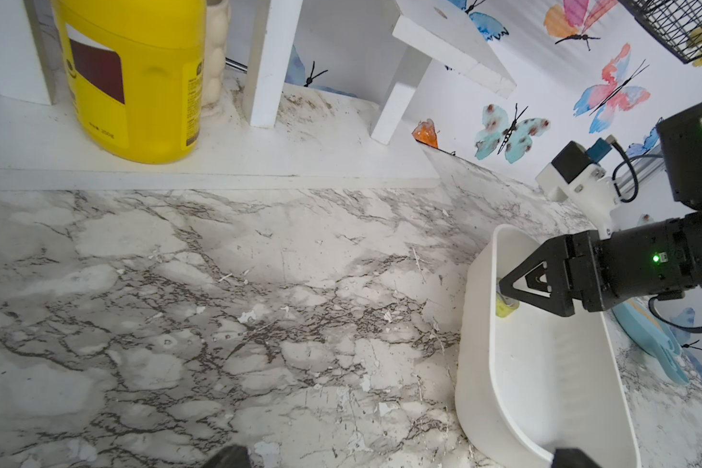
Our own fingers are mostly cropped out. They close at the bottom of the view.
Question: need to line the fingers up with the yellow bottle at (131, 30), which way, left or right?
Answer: left

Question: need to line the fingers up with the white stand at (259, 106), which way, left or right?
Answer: left

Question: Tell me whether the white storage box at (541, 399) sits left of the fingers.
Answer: no

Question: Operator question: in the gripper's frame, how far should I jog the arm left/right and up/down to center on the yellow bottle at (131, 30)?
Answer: 143 millimetres to the left, 121 millimetres up

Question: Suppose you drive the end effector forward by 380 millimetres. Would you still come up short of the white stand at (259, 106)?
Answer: no

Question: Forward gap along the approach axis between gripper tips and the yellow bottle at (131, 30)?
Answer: 148 millimetres

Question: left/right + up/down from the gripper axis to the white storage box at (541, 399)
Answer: 147 millimetres to the right, 168 millimetres down

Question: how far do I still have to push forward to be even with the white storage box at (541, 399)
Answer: 186 millimetres

